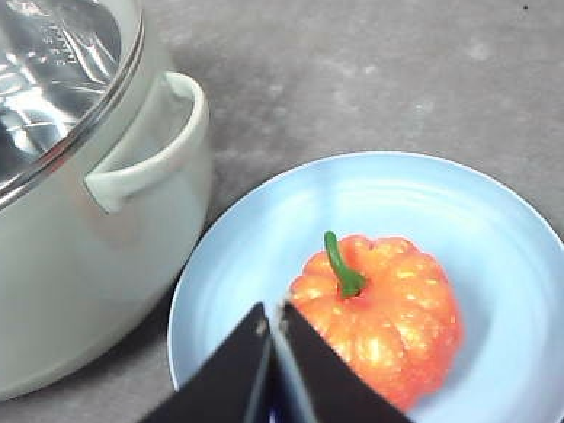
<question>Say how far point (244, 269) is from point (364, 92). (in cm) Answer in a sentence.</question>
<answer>Taking depth into account, point (244, 269) and point (364, 92) are 16.2 cm apart.</answer>
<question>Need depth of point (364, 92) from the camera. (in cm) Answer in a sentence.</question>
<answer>The camera is separated from point (364, 92) by 45.4 cm.</answer>
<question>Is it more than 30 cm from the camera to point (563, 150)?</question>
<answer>Yes</answer>
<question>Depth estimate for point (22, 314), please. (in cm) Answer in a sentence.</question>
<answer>The camera is separated from point (22, 314) by 28.7 cm.</answer>
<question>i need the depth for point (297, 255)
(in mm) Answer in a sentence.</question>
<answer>The distance from the camera to point (297, 255) is 376 mm.</answer>
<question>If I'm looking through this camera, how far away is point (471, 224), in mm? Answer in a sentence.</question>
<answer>Point (471, 224) has a depth from the camera of 359 mm.</answer>
